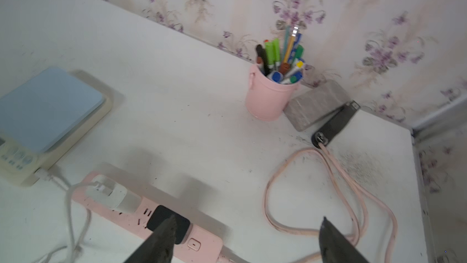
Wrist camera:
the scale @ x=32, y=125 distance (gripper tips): 39.8 cm
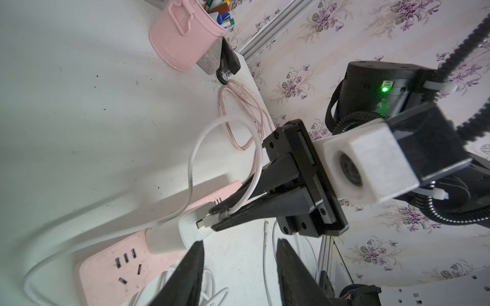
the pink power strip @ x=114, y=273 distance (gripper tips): 12.4 cm
